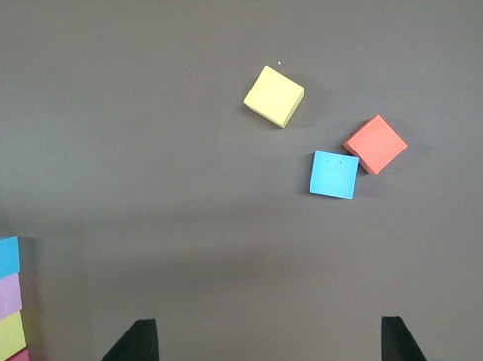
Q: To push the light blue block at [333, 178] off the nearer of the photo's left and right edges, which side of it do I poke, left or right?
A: Left
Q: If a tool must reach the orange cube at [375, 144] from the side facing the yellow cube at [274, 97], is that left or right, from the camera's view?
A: Left
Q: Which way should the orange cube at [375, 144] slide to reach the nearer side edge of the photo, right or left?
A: Right
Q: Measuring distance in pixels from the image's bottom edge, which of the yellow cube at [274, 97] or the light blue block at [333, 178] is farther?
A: The yellow cube
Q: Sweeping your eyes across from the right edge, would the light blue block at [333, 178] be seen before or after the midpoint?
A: Before
